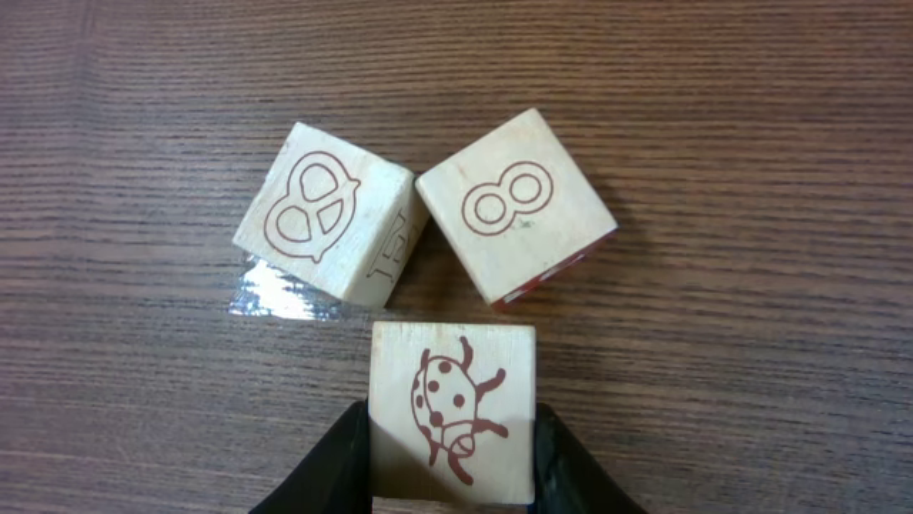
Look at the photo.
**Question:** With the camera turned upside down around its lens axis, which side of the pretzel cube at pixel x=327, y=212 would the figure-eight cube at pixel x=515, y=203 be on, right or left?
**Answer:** left

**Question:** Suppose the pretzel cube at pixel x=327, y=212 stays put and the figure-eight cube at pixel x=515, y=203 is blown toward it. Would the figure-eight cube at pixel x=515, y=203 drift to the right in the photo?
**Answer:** no

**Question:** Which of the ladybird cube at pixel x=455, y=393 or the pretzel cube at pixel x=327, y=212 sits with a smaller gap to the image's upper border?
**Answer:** the pretzel cube

